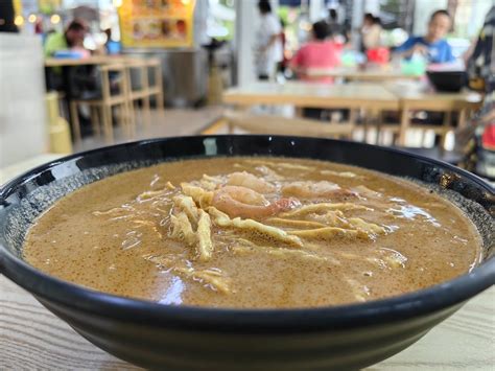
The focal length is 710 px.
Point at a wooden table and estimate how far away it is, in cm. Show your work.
Position in the image: (313, 96)
Edge pixels: (224, 94), (397, 98)
Apparent span = √((397 - 224)² + (98 - 94)²) = 173 px
Physical span ≈ 77.6 cm
Distance = focal length × physical span / apparent span = 710 × 77.6 / 173 = 318.5 cm
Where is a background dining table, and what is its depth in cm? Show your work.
Position in the image: (363, 73)
Edge pixels: (306, 72), (423, 75)
Apparent span = √((423 - 306)² + (75 - 72)²) = 117 px
Physical span ≈ 75.6 cm
Distance = focal length × physical span / apparent span = 710 × 75.6 / 117 = 458.8 cm
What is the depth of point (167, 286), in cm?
139.9
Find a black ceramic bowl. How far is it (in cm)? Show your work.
Position in the image: (447, 80)
Edge pixels: (428, 78), (466, 82)
Apparent span = √((466 - 428)² + (82 - 78)²) = 38 px
Physical span ≈ 17.0 cm
Distance = focal length × physical span / apparent span = 710 × 17.0 / 38 = 317.6 cm
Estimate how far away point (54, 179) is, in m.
1.579
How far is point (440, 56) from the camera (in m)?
4.451
